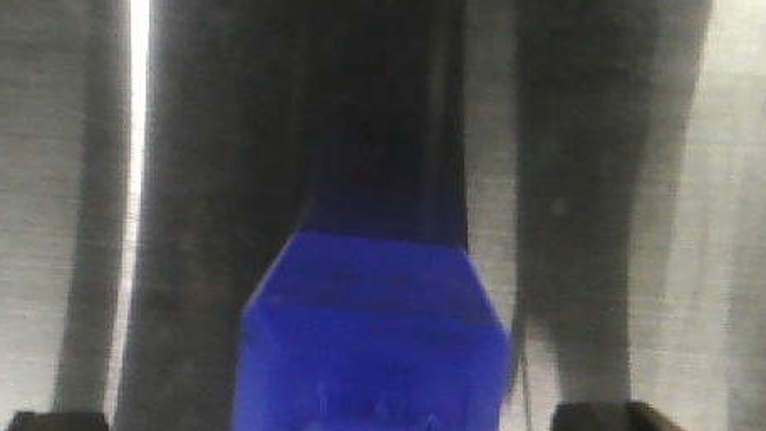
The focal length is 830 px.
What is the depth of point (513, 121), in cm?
18.1
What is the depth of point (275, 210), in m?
0.188
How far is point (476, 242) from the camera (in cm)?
18.4
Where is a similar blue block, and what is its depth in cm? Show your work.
Position in the image: (374, 344)
Endpoints: (236, 388), (498, 416)
Apparent size = √((498 - 236)² + (416 - 388)²) = 263 px
Actual size ≈ 4.0 cm
Distance from the camera = focal length × actual size / apparent size = 830 × 4.0 / 263 = 12.6 cm
